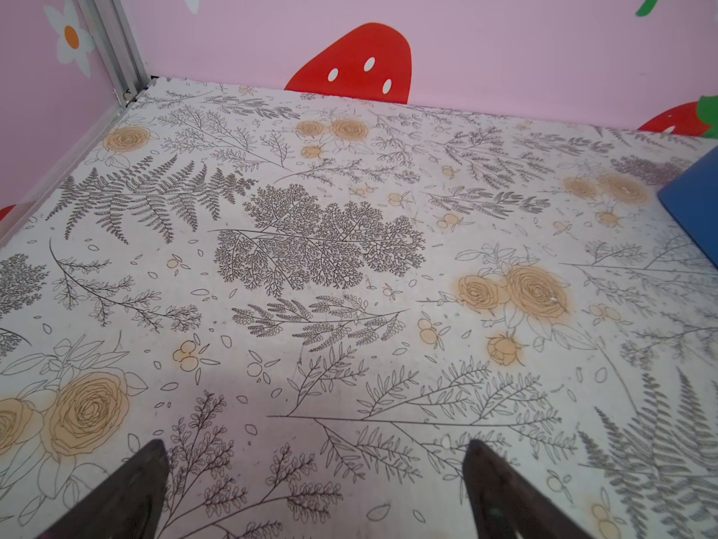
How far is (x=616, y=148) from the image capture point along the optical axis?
338 mm

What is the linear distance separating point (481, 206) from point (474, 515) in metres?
0.212

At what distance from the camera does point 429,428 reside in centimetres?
15.5

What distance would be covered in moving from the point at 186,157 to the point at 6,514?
24.0 centimetres

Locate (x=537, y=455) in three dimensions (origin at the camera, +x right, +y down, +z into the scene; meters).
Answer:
(0.085, 0.085, 0.156)

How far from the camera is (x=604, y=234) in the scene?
0.260 meters

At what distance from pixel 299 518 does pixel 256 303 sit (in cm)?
10.5

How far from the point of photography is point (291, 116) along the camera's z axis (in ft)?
1.016

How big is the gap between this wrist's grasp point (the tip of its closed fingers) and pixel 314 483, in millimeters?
56

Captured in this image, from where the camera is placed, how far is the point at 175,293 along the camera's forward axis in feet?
0.578

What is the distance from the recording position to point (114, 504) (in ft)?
0.185

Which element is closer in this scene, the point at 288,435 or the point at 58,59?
the point at 288,435

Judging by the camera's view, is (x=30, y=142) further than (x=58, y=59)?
No

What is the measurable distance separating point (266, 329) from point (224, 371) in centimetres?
3.1

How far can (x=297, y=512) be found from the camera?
0.126 meters

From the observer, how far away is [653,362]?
0.198m

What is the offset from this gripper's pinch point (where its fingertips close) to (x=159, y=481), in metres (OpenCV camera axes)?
(-0.043, 0.001, -0.018)

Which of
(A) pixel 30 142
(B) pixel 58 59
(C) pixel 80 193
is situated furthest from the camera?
(B) pixel 58 59

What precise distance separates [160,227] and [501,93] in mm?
375

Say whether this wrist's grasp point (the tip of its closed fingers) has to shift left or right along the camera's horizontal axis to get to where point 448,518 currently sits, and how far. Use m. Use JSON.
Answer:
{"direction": "right", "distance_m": 0.051}

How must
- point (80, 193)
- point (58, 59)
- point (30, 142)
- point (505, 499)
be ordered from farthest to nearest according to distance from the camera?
point (58, 59)
point (30, 142)
point (80, 193)
point (505, 499)

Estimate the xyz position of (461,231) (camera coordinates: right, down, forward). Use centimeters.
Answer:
(7.4, -2.6, 24.0)

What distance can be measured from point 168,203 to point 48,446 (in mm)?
159

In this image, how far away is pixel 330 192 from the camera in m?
0.247

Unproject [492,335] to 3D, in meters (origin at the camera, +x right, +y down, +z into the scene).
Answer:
(0.078, 0.038, 0.192)

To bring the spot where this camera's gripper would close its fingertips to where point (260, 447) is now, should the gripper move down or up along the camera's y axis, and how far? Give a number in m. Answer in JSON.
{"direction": "down", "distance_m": 0.027}

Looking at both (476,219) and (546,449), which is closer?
(546,449)
